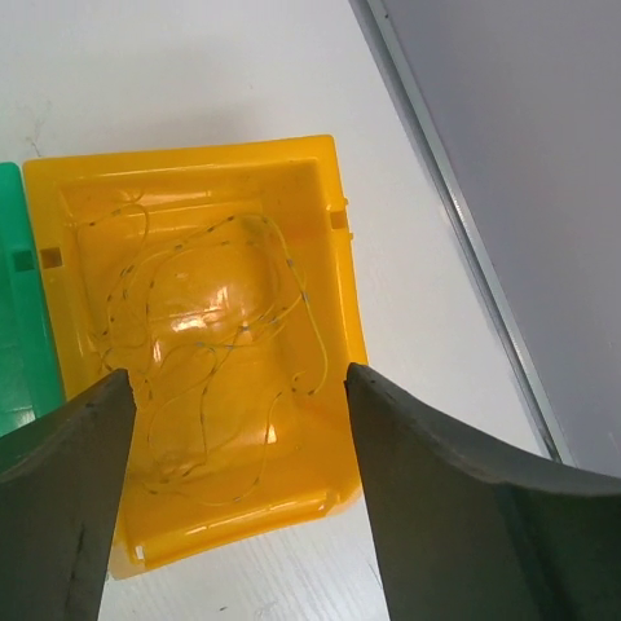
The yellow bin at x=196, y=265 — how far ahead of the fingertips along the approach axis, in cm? 10.5
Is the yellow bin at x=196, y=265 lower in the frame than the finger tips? no
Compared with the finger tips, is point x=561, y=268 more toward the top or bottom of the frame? top
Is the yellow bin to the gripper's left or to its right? left
